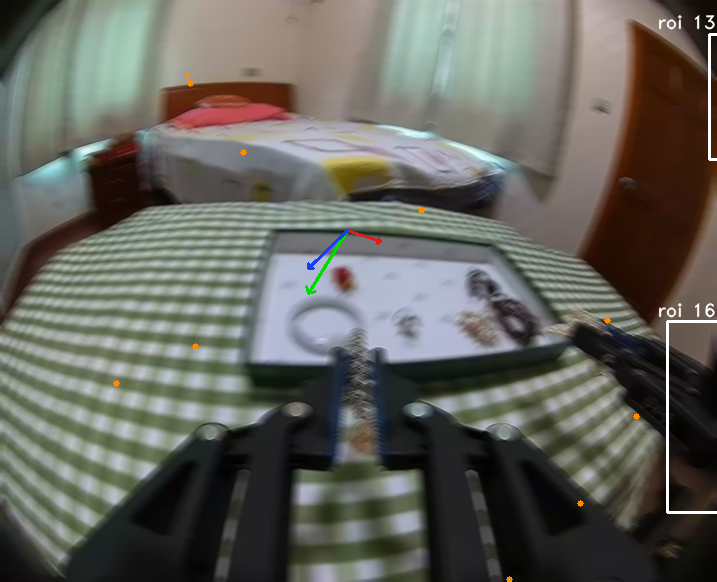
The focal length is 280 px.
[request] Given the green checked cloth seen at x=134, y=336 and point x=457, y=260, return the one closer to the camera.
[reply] The green checked cloth seen at x=134, y=336, it seems.
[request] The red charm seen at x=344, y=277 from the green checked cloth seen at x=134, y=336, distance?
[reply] Estimated: 24.0 centimetres.
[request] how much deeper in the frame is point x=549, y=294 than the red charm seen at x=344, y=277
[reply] Something like 6.6 centimetres.
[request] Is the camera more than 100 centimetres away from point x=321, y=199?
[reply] No.
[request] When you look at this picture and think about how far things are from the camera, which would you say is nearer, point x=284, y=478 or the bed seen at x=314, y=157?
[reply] Point x=284, y=478, I think.
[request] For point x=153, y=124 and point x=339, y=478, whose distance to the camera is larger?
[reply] Point x=153, y=124 is the more distant one.
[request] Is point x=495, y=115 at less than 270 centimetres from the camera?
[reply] Yes.
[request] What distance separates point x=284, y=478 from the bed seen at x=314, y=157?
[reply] Best guess: 63.8 centimetres.
